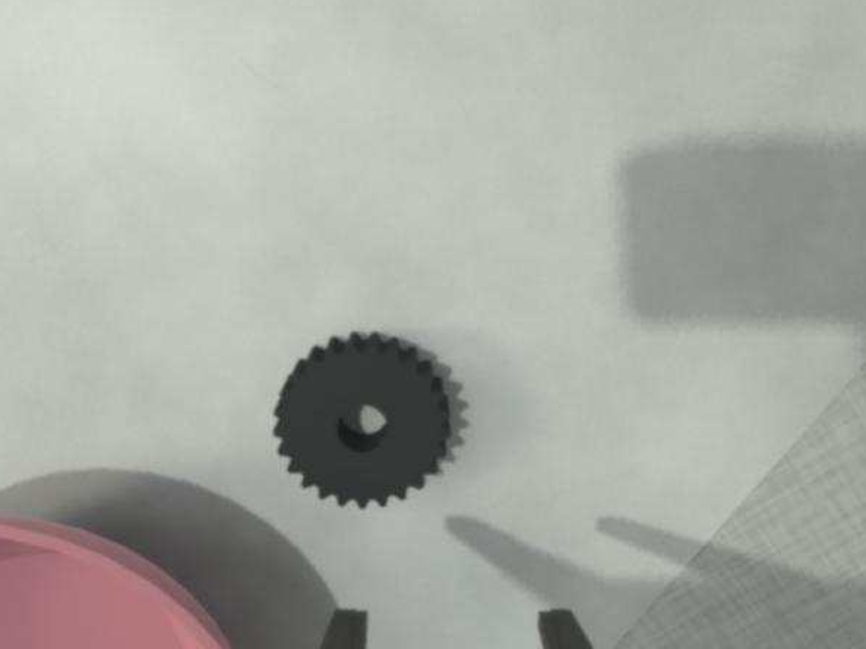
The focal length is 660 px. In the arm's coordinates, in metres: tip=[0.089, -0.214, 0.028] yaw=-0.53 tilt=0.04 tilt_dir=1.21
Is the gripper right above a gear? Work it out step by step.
Gear: at (351, 450)
Where the gripper would land: (440, 489)
Gap right in the image ≈ -0.021 m
Gap up in the image ≈ 0.017 m
Image right, in the arm's axes = (cos(yaw), sin(yaw)) = (cos(-0.53), sin(-0.53)) = (0.863, -0.506)
Image up, in the arm's axes = (-sin(yaw), cos(yaw)) = (0.506, 0.863)
Move = gap right × image right + gap up × image up = -0.021 × (0.863, -0.506) + 0.017 × (0.506, 0.863) = (-0.010, 0.025) m
New position = tip + move = (0.089, -0.214) + (-0.010, 0.025) = (0.079, -0.189) m
Distance to move = √((-0.010)² + 0.025²) = 0.027 m
Lined up (within 0.02 m)? 0.027 ≥ 0.02, so no
